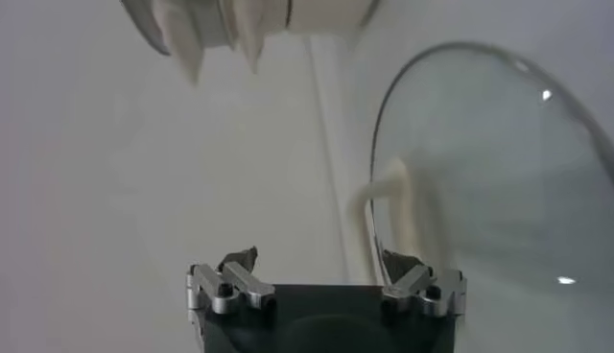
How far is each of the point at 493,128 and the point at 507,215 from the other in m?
0.05

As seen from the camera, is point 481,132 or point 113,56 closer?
point 481,132

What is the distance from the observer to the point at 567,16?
5.63 inches

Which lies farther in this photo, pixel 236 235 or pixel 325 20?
pixel 236 235

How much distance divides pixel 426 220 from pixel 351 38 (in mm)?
239

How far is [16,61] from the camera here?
0.57 m

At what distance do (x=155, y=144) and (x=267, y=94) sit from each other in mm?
228

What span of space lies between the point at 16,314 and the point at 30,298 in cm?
2.8

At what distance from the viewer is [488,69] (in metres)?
0.19

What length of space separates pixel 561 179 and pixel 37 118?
0.74 m

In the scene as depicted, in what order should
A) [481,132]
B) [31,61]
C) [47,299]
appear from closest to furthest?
[481,132] → [47,299] → [31,61]

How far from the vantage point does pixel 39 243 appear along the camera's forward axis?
530 millimetres

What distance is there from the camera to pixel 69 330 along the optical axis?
0.52 m

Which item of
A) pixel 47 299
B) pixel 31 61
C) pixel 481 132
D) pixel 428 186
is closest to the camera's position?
pixel 481 132

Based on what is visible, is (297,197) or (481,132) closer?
(481,132)

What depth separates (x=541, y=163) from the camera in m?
0.17

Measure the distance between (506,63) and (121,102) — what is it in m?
0.62

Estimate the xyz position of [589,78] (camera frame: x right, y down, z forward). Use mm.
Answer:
(123, -44, 137)

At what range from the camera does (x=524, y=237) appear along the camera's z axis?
7.21 inches

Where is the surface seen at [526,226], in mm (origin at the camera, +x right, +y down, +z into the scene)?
(126, 28, 181)

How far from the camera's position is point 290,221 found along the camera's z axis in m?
0.59

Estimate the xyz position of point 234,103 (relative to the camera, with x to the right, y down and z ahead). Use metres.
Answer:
(-0.143, -0.144, 0.610)

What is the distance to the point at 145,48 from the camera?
59.9cm
